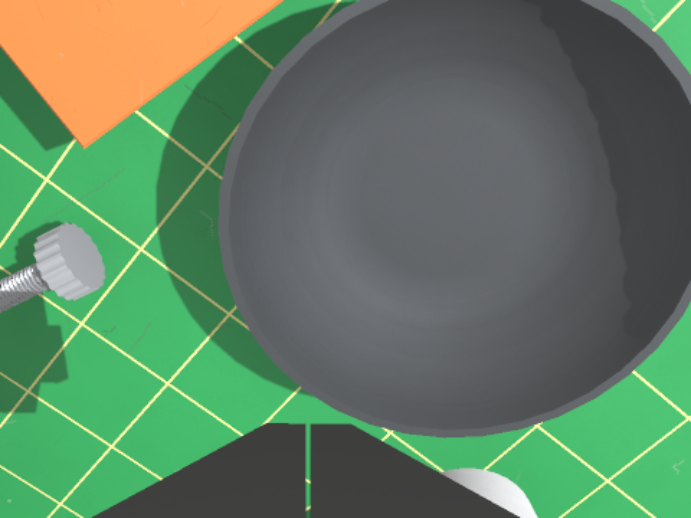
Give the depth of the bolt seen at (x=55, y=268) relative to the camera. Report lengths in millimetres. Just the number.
218
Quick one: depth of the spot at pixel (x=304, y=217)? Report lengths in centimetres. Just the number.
22.6
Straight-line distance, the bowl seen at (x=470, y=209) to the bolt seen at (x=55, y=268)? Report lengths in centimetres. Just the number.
13.2
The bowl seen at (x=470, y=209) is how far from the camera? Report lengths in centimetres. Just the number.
23.1
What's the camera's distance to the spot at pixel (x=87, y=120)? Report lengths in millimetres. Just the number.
191
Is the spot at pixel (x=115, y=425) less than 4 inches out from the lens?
no
